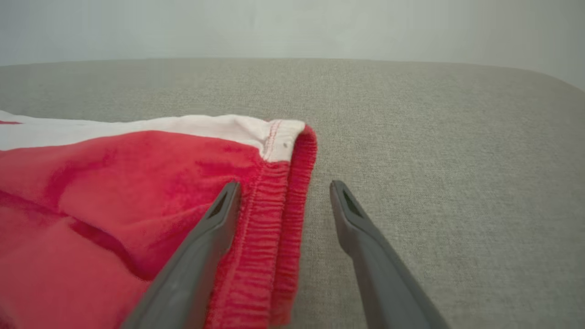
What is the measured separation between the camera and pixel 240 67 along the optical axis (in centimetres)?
27.3

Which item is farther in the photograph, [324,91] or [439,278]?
[324,91]

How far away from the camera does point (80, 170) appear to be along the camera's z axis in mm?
126

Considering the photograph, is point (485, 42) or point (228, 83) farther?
point (485, 42)

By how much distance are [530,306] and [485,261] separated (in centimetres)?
2.8

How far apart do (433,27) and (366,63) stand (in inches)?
9.24

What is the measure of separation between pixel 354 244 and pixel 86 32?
27.00 inches

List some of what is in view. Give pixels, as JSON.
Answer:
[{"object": "garment", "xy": [114, 182]}, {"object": "elastic waistband", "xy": [274, 220]}]

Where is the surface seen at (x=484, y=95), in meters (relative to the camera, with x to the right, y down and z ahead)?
(0.201, -0.089, 0.226)

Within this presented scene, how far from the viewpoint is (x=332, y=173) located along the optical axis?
15.4cm

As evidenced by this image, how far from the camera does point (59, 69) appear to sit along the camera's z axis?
0.288 metres

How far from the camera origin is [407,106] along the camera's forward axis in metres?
0.208

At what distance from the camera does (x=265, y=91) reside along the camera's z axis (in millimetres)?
227

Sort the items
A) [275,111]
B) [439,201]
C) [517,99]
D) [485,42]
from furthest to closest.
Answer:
[485,42] > [517,99] > [275,111] > [439,201]

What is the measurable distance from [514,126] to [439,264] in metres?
0.170

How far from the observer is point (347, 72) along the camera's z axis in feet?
0.849

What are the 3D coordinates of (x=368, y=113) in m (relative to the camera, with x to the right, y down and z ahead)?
(0.068, -0.061, 0.200)

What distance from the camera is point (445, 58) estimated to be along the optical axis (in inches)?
16.86
